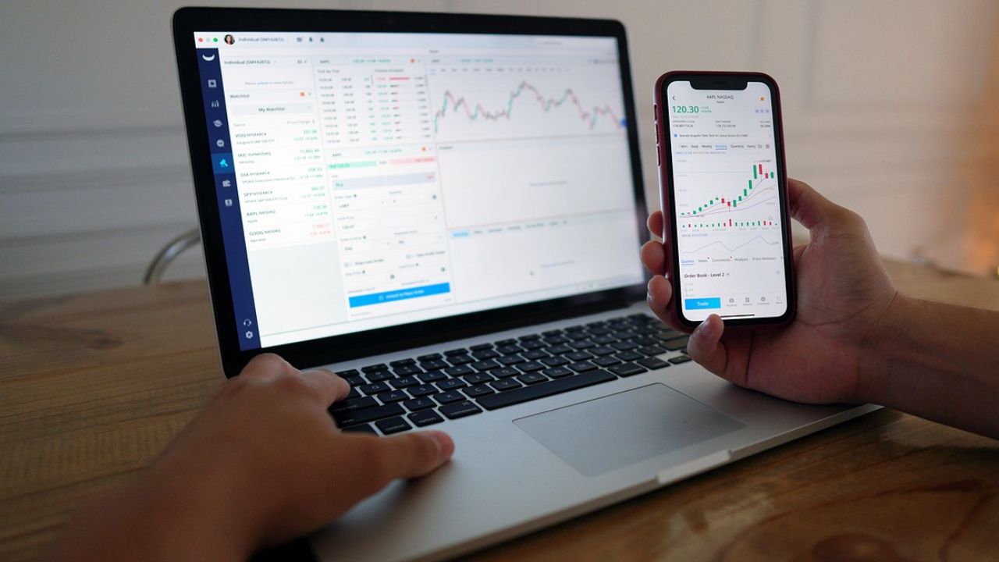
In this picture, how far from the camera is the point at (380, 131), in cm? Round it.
51 centimetres
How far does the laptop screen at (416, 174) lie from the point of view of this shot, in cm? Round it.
52 centimetres
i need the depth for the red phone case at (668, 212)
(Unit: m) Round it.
0.45 metres
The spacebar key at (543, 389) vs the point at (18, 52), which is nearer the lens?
The spacebar key at (543, 389)
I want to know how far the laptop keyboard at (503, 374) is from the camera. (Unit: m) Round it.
0.46 metres
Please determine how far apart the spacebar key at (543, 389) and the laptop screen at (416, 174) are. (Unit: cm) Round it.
18 centimetres
